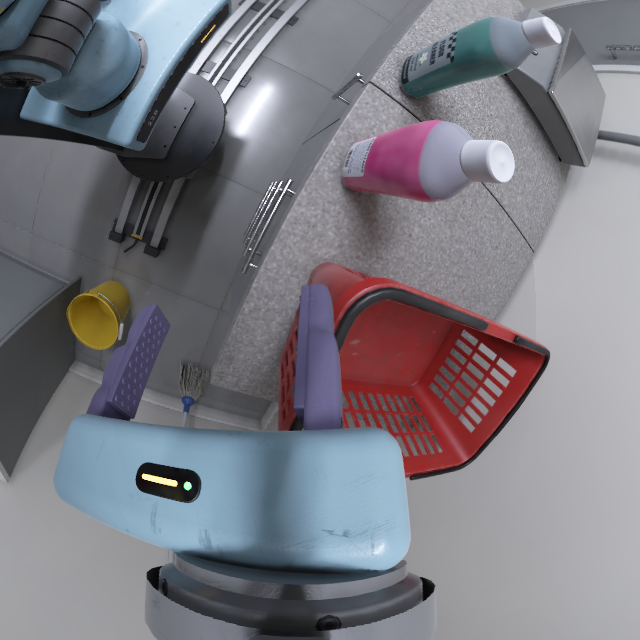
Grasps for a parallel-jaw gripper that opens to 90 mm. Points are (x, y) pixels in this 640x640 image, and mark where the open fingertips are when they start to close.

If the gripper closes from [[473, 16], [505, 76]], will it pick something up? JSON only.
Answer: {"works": true}

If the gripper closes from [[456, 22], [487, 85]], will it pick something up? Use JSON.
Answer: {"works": false, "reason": "slips"}

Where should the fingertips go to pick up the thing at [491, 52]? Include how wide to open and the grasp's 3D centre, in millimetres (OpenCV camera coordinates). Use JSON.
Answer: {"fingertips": [[476, 18], [497, 80]], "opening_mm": 90, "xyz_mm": [196, -317, 162]}

